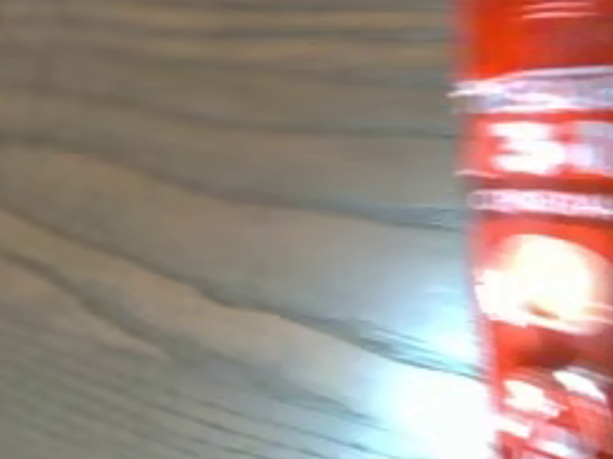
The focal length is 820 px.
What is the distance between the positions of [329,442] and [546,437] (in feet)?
0.193

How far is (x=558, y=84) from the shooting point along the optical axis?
0.132m

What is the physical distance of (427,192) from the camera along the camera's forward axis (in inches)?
6.38

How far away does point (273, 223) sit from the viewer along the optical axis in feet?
0.603

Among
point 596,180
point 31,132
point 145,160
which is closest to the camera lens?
point 596,180

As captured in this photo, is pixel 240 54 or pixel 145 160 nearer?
pixel 240 54

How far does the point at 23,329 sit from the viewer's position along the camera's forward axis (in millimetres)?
242

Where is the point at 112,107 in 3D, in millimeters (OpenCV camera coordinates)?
(-48, -30, 202)

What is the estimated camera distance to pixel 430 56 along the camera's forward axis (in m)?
0.156

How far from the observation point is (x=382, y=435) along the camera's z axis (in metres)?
0.181

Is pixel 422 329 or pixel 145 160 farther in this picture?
pixel 145 160

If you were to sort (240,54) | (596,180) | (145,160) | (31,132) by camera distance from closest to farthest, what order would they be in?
(596,180) < (240,54) < (145,160) < (31,132)

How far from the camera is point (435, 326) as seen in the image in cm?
16.8

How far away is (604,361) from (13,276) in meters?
0.170

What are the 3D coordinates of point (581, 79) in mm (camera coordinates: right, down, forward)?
(43, -23, 131)

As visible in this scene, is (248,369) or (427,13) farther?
(248,369)

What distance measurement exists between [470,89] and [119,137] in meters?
0.096

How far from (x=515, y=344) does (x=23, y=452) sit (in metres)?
0.178

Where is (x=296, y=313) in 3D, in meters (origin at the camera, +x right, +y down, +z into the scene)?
(-0.002, 0.019, 0.186)

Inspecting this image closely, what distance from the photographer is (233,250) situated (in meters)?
0.192

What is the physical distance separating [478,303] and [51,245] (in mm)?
124

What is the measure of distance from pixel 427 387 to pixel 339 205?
42 millimetres

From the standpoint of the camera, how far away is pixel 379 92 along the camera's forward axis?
0.535 feet
